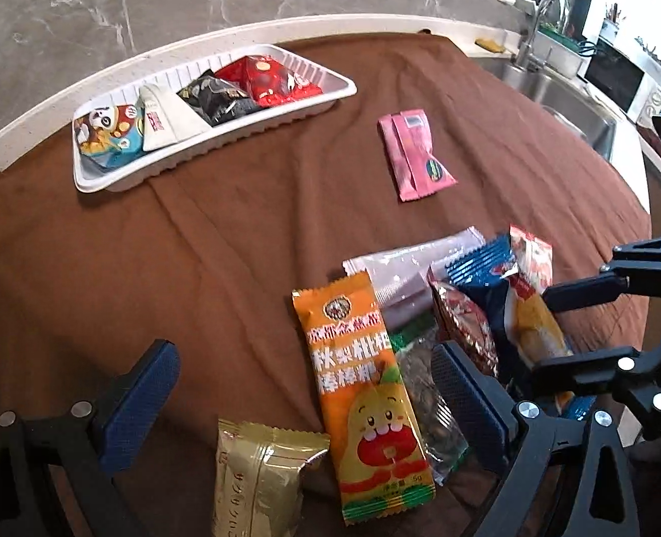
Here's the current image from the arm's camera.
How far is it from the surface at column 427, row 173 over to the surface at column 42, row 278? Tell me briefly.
Just about 0.36m.

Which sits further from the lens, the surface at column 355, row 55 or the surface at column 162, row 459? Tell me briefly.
Looks like the surface at column 355, row 55.

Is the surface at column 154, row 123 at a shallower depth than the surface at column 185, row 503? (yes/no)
no

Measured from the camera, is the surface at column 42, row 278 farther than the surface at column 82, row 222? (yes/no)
no

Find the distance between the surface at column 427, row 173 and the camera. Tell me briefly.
That's 0.27m.

